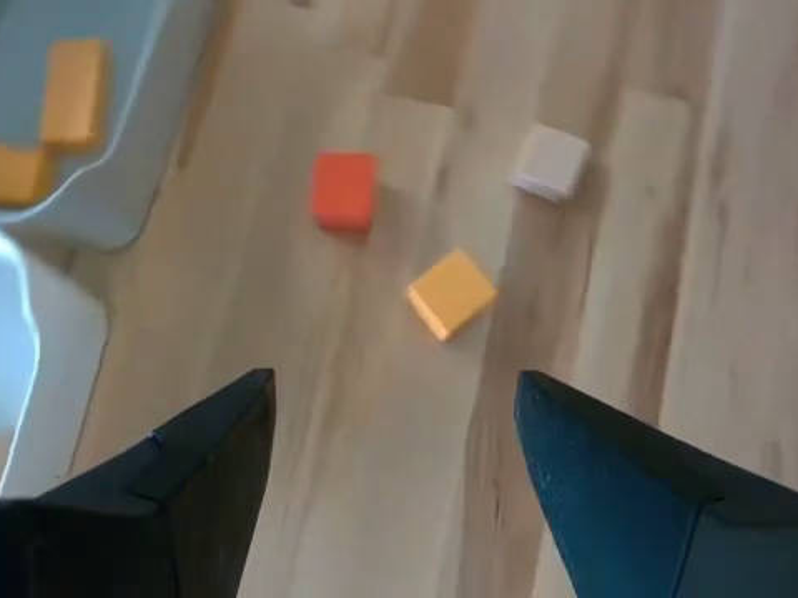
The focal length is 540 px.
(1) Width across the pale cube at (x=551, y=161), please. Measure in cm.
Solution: About 3.2 centimetres.
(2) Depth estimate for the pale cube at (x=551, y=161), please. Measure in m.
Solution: 0.273 metres from the camera.
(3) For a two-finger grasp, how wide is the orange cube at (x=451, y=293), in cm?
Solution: Maybe 3.6 centimetres.
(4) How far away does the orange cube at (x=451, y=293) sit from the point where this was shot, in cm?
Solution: Close to 24.8 centimetres.
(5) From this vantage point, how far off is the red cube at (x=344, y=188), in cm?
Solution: The red cube at (x=344, y=188) sits about 26.0 centimetres away.
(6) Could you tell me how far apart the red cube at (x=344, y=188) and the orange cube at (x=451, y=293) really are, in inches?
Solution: About 2.8 inches apart.
